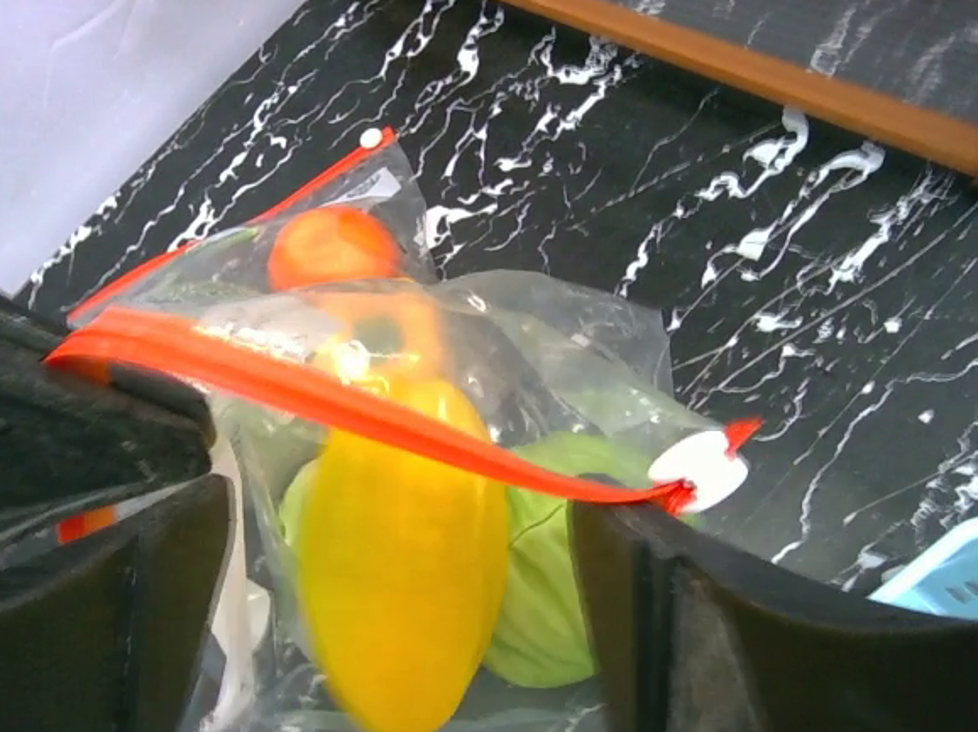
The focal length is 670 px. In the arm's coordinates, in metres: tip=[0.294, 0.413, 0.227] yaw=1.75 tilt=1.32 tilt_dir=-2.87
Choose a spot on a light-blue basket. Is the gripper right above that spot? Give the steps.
Light-blue basket: pixel (938, 582)
Spot straight below the gripper: (548, 604)
Error right in the image: about 0.145 m
Error up in the image: about -0.010 m (as if seen from straight overhead; perspective puts the point's pixel above the landing spot)
Image right, in the arm's axes = (cos(yaw), sin(yaw)) = (cos(1.75), sin(1.75)) = (-0.178, 0.984)
Image up, in the arm's axes = (-sin(yaw), cos(yaw)) = (-0.984, -0.178)
Move = error right * image right + error up * image up = 0.145 * (-0.178, 0.984) + (-0.010) * (-0.984, -0.178) = (-0.016, 0.144) m
Goal = tip + move = (0.294, 0.413) + (-0.016, 0.144) = (0.278, 0.557) m
Distance to move = sqrt((-0.016)^2 + 0.144^2) = 0.145 m
Lined up (within 0.02 m)? 0.145 >= 0.02, so no
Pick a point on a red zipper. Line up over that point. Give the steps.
Red zipper: pixel (359, 154)
Spot straight below the gripper: (548, 604)
Error right in the image: about -0.105 m
Error up in the image: about 0.312 m
Image right, in the arm's axes = (cos(yaw), sin(yaw)) = (cos(1.75), sin(1.75)) = (-0.178, 0.984)
Image up, in the arm's axes = (-sin(yaw), cos(yaw)) = (-0.984, -0.178)
Move = error right * image right + error up * image up = -0.105 * (-0.178, 0.984) + 0.312 * (-0.984, -0.178) = (-0.288, -0.159) m
Goal = tip + move = (0.294, 0.413) + (-0.288, -0.159) = (0.006, 0.254) m
Distance to move = sqrt((-0.288)^2 + (-0.159)^2) = 0.329 m
Lined up before moving (within 0.02 m)? 0.329 >= 0.02, so no
